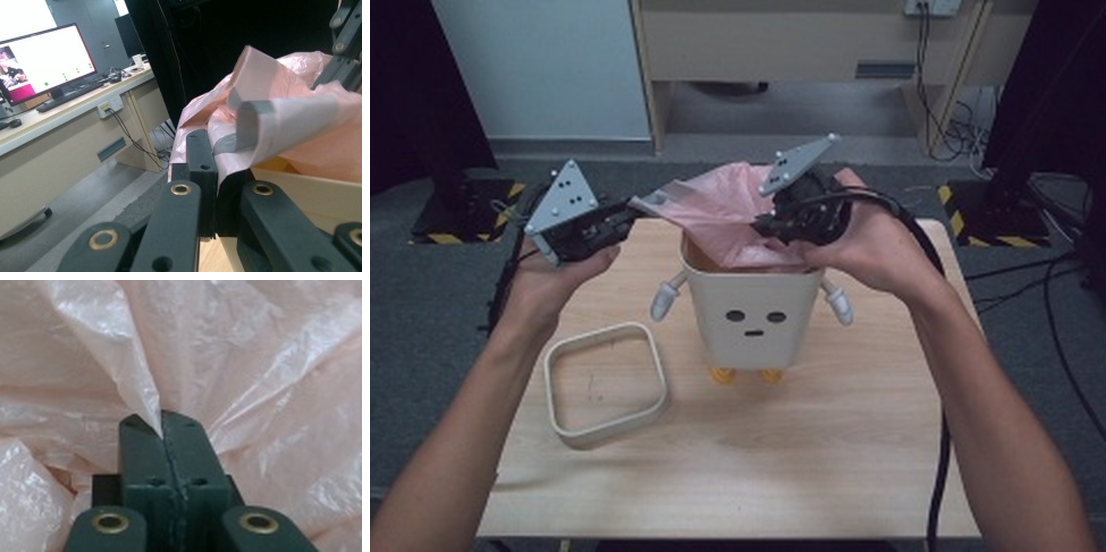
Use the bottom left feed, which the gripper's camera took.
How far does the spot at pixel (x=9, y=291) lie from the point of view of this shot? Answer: It's about 4 in away.
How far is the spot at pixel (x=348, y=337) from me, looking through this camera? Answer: I'd estimate 6 in.
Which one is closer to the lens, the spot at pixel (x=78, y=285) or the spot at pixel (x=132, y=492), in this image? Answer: the spot at pixel (x=132, y=492)
